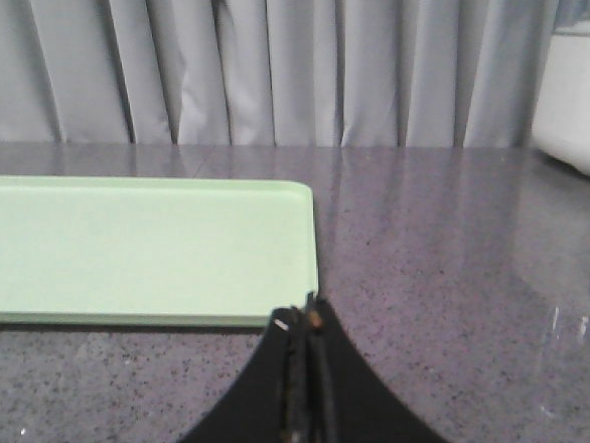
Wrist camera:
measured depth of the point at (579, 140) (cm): 57
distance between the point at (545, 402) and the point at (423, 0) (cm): 56
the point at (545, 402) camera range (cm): 25
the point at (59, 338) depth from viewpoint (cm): 29
